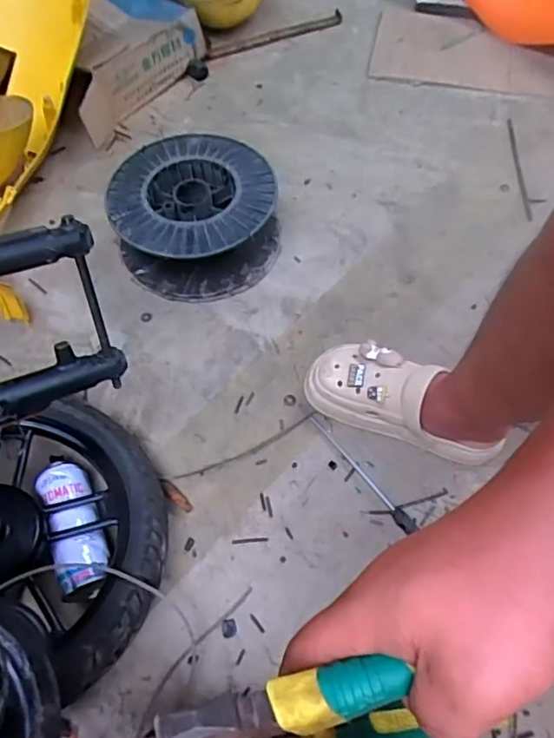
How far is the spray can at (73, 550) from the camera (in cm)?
72.2
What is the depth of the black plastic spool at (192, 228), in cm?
96.9
